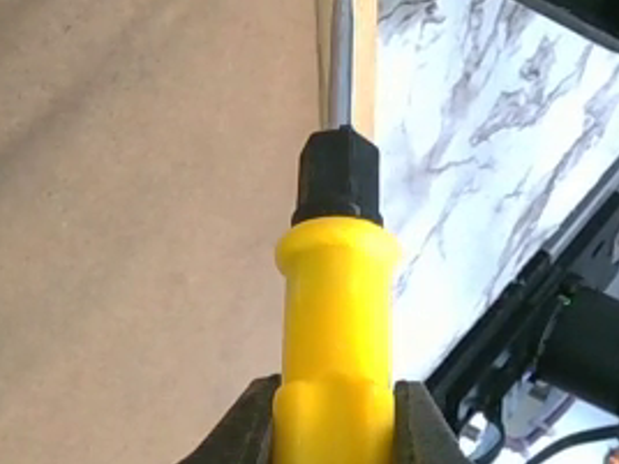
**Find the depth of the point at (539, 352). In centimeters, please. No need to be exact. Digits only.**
50

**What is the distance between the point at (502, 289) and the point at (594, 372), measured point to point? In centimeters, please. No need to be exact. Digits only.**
7

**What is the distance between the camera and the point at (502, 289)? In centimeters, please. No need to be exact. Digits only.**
47

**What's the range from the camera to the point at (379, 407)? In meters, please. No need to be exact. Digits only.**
0.12

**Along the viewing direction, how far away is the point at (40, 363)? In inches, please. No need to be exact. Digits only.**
8

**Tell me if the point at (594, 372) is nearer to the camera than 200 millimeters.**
no

